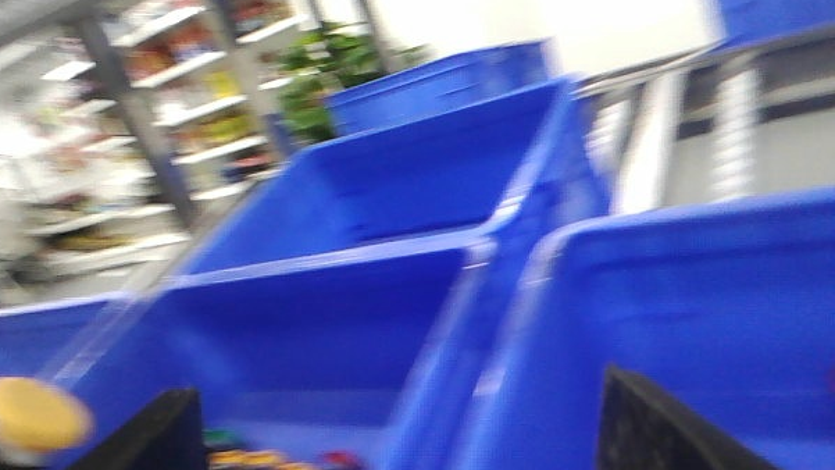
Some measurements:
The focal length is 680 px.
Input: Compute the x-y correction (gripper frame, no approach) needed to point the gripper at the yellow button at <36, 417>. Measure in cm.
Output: Left: 13.1 cm, down: 7.7 cm.
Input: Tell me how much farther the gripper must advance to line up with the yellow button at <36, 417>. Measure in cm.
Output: 11.4 cm.
